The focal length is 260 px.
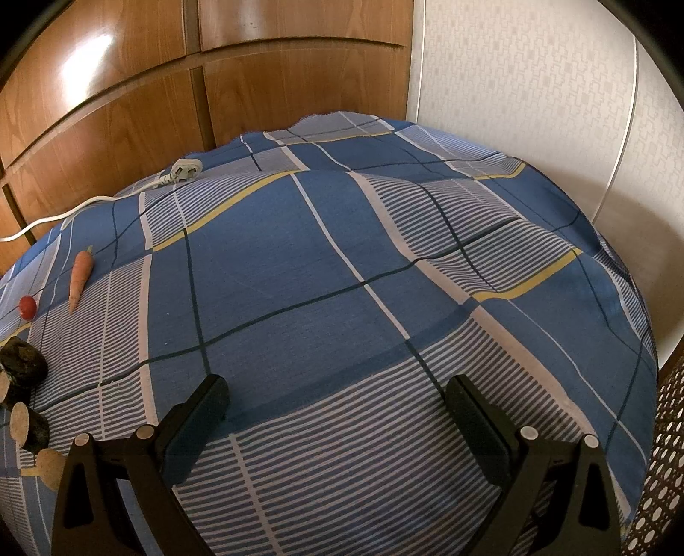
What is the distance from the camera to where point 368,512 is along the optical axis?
7.5 cm

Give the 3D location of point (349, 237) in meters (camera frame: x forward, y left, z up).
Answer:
(0.174, -0.009, 0.041)

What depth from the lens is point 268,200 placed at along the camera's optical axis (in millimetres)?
178

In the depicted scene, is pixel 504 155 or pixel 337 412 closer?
pixel 337 412

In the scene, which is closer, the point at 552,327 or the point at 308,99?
the point at 552,327

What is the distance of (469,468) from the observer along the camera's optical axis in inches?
3.30

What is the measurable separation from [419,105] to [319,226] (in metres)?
0.45

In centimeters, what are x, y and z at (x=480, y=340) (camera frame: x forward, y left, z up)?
(11.6, -7.2, -2.1)

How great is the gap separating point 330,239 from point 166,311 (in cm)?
11.7

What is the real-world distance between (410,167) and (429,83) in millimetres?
302

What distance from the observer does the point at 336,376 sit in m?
0.12

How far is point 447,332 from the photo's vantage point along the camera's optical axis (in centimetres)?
12.5

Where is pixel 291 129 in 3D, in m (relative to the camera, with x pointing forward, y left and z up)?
(0.355, 0.071, 0.271)

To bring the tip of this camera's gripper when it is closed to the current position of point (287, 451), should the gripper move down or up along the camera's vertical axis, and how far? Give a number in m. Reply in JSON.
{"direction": "down", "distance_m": 0.025}

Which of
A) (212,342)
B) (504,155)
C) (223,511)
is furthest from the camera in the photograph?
(504,155)

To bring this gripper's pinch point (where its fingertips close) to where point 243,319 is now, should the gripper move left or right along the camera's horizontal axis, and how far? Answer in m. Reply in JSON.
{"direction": "left", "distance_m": 0.051}

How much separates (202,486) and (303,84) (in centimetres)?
49.2

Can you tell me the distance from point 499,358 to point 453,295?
0.04m

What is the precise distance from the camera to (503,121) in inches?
11.19

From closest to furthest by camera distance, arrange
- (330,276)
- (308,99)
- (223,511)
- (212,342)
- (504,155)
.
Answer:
(223,511) → (212,342) → (330,276) → (504,155) → (308,99)

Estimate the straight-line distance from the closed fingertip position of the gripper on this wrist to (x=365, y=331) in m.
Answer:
0.02

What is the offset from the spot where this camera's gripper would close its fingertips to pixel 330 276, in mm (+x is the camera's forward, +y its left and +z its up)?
(25, 4, 49)

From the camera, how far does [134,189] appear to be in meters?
0.26

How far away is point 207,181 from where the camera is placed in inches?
7.45

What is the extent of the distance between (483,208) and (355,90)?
37.6cm

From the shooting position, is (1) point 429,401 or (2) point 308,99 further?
(2) point 308,99

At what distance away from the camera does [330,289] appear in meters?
0.15
